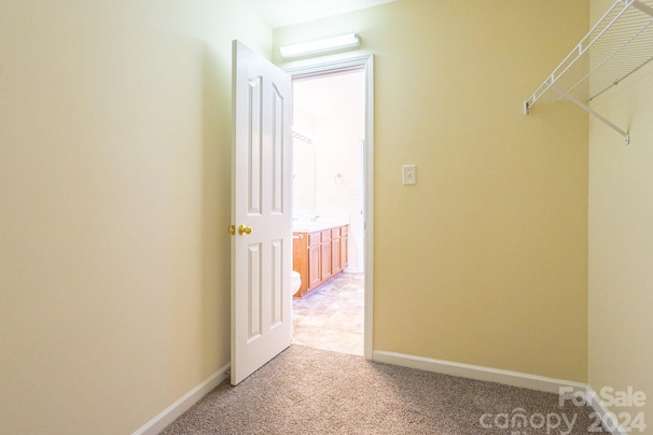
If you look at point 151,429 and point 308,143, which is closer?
point 151,429

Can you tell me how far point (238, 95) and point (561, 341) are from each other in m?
2.28

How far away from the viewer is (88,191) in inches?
46.8

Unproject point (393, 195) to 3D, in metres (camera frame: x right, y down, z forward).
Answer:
(0.45, -0.15, 2.13)

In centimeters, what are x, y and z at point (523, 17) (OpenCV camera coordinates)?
(113, -115, 185)

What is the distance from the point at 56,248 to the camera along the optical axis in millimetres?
1091

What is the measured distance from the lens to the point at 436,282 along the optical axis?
203 cm

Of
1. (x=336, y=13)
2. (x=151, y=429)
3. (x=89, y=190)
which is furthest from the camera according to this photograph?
(x=336, y=13)

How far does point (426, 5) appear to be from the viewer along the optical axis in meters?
2.05

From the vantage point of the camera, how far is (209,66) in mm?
1801

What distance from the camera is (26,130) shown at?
1009 mm

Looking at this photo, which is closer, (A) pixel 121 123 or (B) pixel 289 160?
(A) pixel 121 123

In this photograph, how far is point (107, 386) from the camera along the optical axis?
1.26 metres

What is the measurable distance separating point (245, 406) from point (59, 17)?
1839mm

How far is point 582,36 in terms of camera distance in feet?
5.75

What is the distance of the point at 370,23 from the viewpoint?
2174mm

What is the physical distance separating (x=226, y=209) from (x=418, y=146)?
50.2 inches

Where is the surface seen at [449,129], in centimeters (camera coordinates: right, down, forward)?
(76, -54, 199)

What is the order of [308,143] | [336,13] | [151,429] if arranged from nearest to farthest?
[151,429], [336,13], [308,143]

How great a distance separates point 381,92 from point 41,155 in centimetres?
182

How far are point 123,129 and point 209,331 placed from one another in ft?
3.77

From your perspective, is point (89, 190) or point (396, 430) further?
point (396, 430)

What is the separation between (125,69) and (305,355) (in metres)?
1.97
